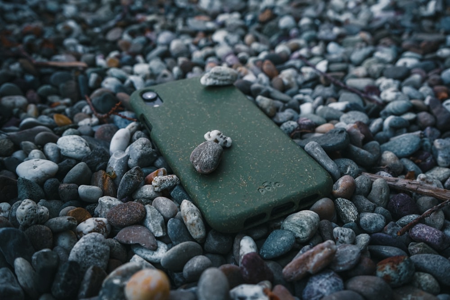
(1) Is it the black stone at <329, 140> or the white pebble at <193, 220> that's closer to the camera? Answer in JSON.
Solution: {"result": "white pebble"}
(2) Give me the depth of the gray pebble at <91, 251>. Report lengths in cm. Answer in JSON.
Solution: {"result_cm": 34.7}
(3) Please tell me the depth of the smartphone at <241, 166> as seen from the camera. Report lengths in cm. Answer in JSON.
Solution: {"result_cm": 39.2}
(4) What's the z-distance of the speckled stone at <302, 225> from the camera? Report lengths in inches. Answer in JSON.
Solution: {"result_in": 14.2}
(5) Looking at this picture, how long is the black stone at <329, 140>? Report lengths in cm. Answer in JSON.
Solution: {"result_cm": 3.8}
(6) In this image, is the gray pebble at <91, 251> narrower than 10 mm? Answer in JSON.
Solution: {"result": false}
